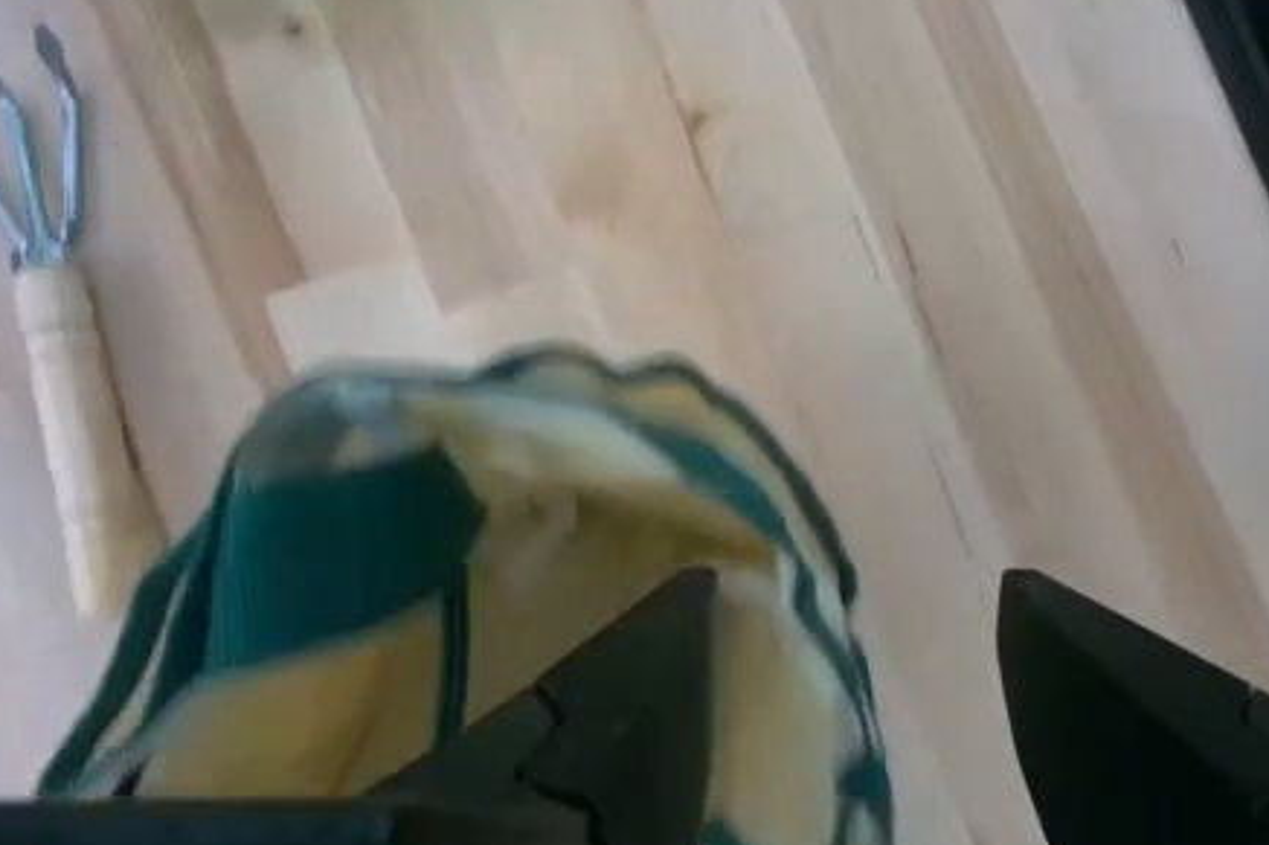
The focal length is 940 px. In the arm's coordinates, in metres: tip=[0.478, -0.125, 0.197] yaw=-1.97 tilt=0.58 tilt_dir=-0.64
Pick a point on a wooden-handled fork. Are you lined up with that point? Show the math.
Wooden-handled fork: at (56, 349)
Going straight down, the gripper lands at: (817, 616)
Offset right in the picture ≈ -0.179 m
Offset up in the picture ≈ 0.072 m
Picture right, in the arm's axes = (cos(yaw), sin(yaw)) = (cos(-1.97), sin(-1.97)) = (-0.389, -0.921)
Picture up, in the arm's axes = (-sin(yaw), cos(yaw)) = (0.921, -0.389)
Move = offset right × picture right + offset up × picture up = -0.179 × (-0.389, -0.921) + 0.072 × (0.921, -0.389) = (0.136, 0.137) m
New position = tip + move = (0.478, -0.125) + (0.136, 0.137) = (0.614, 0.012) m
Distance to move = √(0.136² + 0.137²) = 0.193 m
Lined up (within 0.02 m)? 0.193 ≥ 0.02, so no
